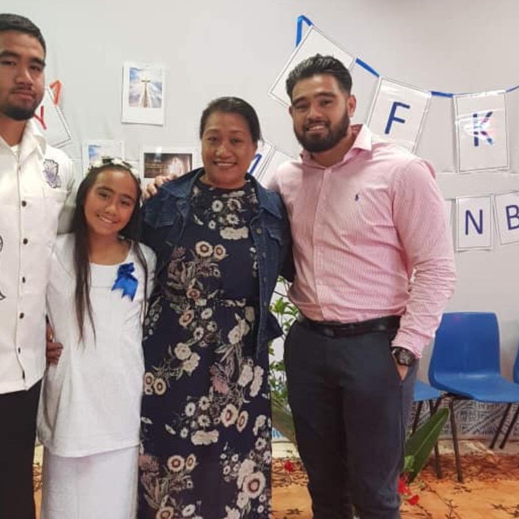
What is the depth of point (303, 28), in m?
2.94
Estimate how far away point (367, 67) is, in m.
3.03
